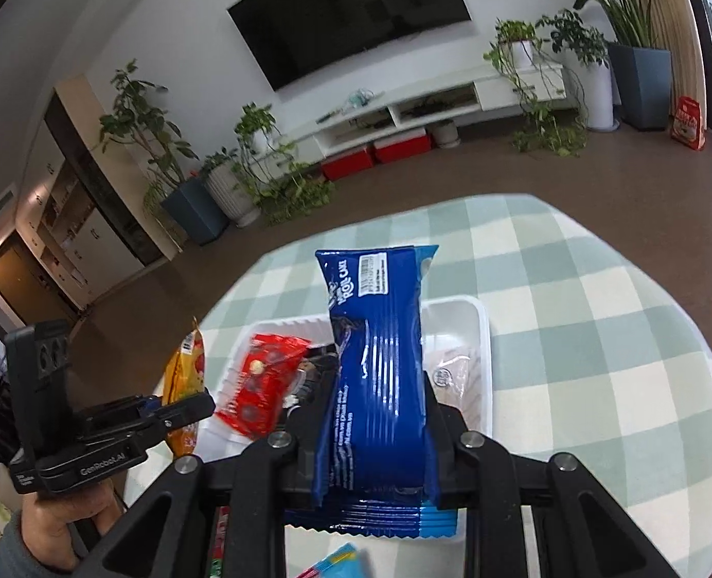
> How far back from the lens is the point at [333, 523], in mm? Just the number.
77
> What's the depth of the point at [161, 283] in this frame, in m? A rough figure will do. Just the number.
2.44
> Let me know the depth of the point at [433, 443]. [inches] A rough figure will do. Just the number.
3
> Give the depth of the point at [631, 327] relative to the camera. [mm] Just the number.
188
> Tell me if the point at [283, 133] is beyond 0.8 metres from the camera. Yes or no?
Yes.
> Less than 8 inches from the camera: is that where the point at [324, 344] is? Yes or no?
No.
